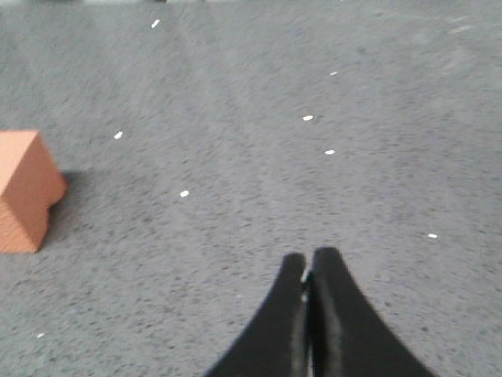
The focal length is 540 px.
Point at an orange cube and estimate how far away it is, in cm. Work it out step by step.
Position in the image: (10, 178)
Endpoints: (13, 131), (13, 251)
Span in pixels = 251 - 131 = 120 px
Physical span ≈ 8.3 cm
Depth = focal length · physical span / span in pixels = 540 · 8.3 / 120 = 37.4 cm
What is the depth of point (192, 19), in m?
0.610
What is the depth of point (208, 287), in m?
0.356
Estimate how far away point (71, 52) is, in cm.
57.2
